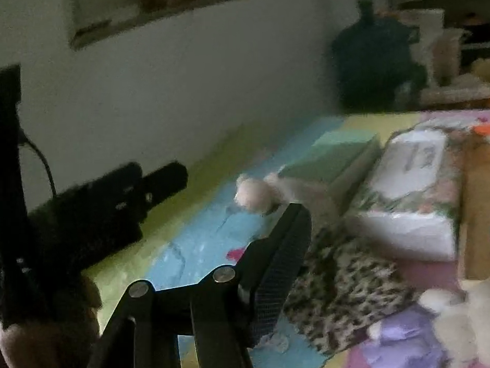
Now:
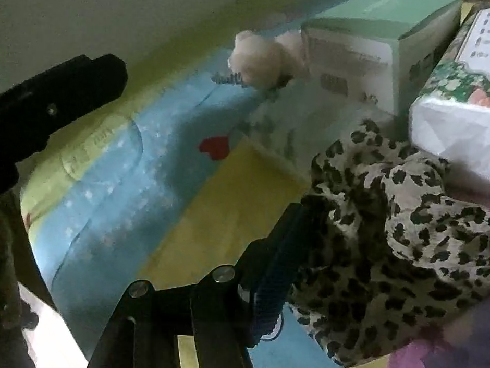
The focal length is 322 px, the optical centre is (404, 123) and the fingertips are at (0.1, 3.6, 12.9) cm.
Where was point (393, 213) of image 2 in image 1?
[338, 269]
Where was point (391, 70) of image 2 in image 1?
[332, 197]
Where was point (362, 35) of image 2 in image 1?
[312, 180]
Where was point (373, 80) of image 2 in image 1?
[324, 203]
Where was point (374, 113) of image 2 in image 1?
[327, 222]
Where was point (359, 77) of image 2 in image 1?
[317, 202]
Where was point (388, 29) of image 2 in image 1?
[326, 174]
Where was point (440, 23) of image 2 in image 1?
[361, 160]
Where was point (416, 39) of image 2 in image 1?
[345, 176]
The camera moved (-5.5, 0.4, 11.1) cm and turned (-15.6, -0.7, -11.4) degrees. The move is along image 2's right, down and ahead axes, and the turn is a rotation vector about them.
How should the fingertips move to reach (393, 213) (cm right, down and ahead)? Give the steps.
Match in image 1: (338, 269)
Lens distortion: too large to triangulate
Estimated depth ≈ 11.0 cm
Right of the camera = (x − centre x) × depth ÷ focal length = (393 − 404) × 11.0 ÷ 322 = -0.4 cm
Down from the camera = (y − centre y) × depth ÷ focal length = (213 − 123) × 11.0 ÷ 322 = 3.1 cm
From the fingertips = (right, down, depth) − fingertips = (-0.4, 3.1, 11.0) − (0.1, 3.6, 12.9) = (-0.5, -0.5, -1.9) cm
Would the fingertips close on that exact spot? yes
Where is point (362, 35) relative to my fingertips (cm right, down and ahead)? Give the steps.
Match in image 1: (312, 180)
Lens distortion: too large to triangulate
Estimated depth ≈ 15.5 cm
Right of the camera = (x − centre x) × depth ÷ focal length = (362 − 404) × 15.5 ÷ 322 = -2.0 cm
Down from the camera = (y − centre y) × depth ÷ focal length = (35 − 123) × 15.5 ÷ 322 = -4.2 cm
From the fingertips = (right, down, depth) − fingertips = (-2.0, -4.2, 15.5) − (0.1, 3.6, 12.9) = (-2.1, -7.8, 2.6) cm
Would the fingertips close on that exact spot? no
